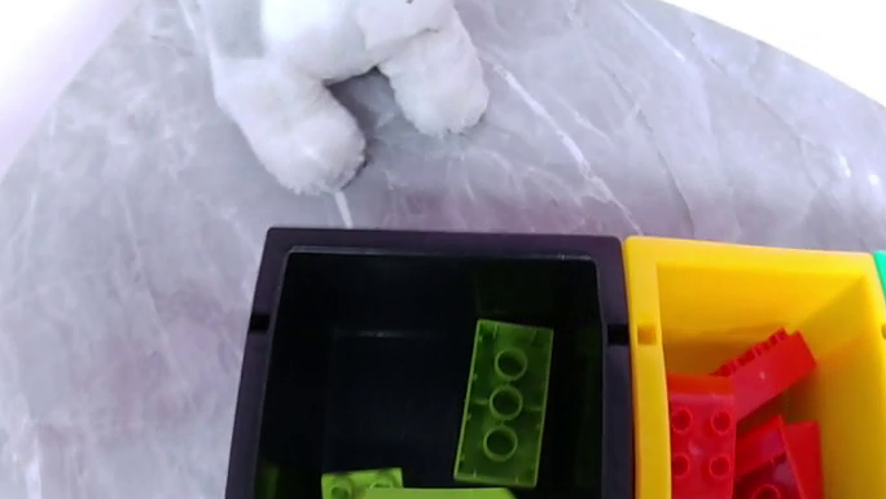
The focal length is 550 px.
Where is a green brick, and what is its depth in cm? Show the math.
Position in the image: (505, 398)
Opposite edges: (466, 399), (544, 411)
Apparent size = sqrt((544 - 466)^2 + (411 - 399)^2) = 79 px
Real size ≈ 3.1 cm
Distance = focal length * real size / apparent size = 550 * 3.1 / 79 = 21.6 cm
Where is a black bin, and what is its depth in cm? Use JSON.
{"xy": [362, 327], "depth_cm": 23.5}
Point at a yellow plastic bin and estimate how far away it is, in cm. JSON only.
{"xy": [707, 302], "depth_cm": 19.1}
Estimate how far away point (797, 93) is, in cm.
31.0
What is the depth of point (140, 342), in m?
0.246
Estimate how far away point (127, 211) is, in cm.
28.1
